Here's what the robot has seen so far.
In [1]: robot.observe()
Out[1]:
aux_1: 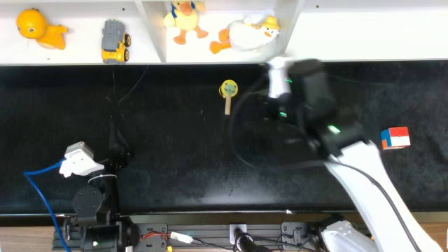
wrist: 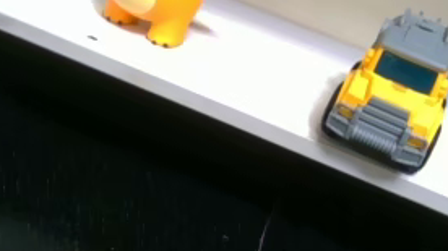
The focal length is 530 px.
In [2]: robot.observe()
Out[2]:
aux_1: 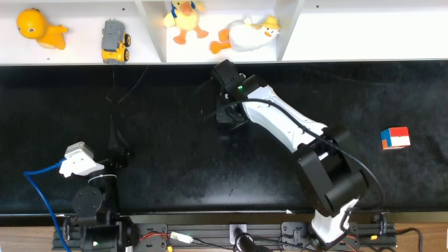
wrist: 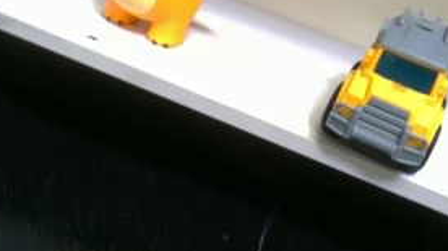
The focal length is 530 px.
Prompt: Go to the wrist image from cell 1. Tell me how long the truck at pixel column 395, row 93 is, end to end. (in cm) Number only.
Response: 8.8

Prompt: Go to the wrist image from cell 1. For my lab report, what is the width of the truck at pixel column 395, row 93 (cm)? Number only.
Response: 5.5

